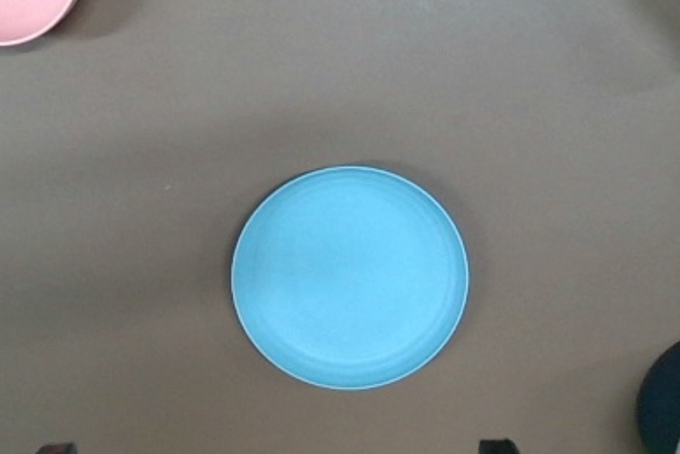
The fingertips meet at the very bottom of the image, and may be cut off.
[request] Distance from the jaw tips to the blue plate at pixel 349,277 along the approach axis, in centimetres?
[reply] Around 42.8 cm forward.
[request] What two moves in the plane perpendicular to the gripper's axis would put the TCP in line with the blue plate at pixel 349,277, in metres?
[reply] Move 0.035 m right and 0.054 m down.
